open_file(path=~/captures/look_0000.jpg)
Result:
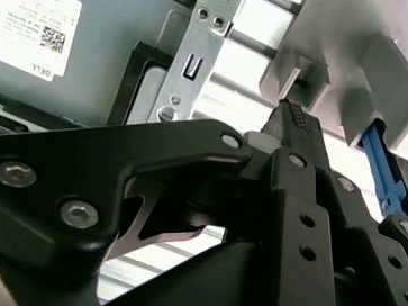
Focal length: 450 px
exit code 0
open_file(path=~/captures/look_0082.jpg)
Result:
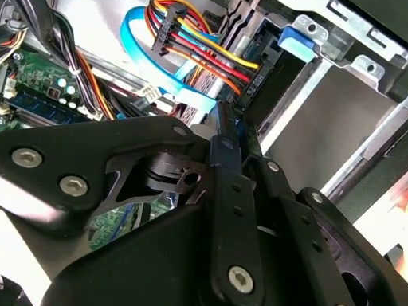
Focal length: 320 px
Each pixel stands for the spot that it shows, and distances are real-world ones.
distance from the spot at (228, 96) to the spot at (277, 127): 31 millimeters
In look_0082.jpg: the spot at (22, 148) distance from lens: 73 millimeters
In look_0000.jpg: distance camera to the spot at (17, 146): 86 millimeters
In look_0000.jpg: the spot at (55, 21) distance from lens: 204 millimeters
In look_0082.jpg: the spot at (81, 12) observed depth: 277 millimeters
